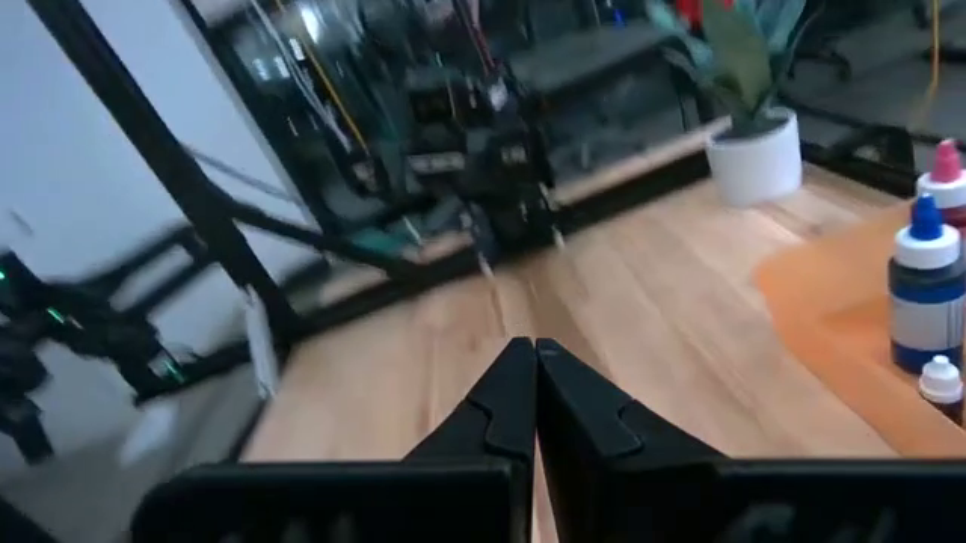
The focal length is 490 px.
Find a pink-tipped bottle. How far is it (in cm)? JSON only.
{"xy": [944, 181], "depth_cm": 30.0}
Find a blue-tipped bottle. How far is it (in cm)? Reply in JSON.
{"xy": [927, 269], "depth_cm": 28.3}
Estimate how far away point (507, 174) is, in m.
0.492
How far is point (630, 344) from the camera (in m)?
0.432
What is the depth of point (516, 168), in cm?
49.1
